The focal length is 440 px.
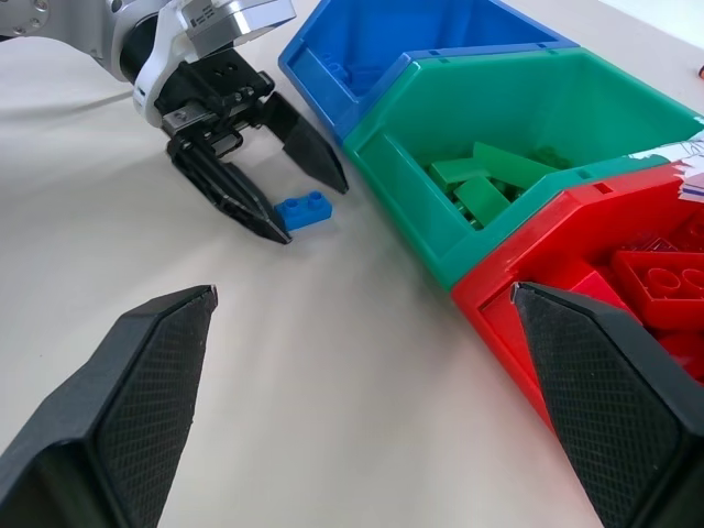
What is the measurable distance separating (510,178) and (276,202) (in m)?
0.141

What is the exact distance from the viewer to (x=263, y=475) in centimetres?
16.1

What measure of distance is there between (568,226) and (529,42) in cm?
20.5

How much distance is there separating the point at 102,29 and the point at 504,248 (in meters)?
0.234

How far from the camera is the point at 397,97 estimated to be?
24.3cm

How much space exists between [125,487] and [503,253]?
0.161 m

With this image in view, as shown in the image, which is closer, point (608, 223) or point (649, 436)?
point (649, 436)

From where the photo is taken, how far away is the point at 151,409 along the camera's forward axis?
2.65 inches

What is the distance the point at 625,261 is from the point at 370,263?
122mm

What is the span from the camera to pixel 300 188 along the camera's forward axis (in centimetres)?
27.6

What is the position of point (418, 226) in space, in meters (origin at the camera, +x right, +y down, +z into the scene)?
(0.037, -0.019, 0.227)

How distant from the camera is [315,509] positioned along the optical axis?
0.511 feet

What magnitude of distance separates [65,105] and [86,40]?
0.307 feet

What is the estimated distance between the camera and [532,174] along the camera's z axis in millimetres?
259

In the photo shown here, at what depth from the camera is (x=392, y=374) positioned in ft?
0.647

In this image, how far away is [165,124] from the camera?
0.223 metres

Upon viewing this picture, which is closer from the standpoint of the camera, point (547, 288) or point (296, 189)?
point (547, 288)

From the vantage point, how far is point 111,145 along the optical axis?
283 millimetres

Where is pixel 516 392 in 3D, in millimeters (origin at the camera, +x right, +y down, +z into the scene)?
(77, 59, 197)

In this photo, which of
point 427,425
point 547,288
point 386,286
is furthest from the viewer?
point 386,286

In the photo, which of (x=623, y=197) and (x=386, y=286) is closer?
(x=623, y=197)

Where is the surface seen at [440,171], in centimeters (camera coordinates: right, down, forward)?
(5.4, -5.2, 25.1)

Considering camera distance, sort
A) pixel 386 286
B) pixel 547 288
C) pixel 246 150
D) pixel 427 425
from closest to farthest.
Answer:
pixel 547 288 → pixel 427 425 → pixel 386 286 → pixel 246 150
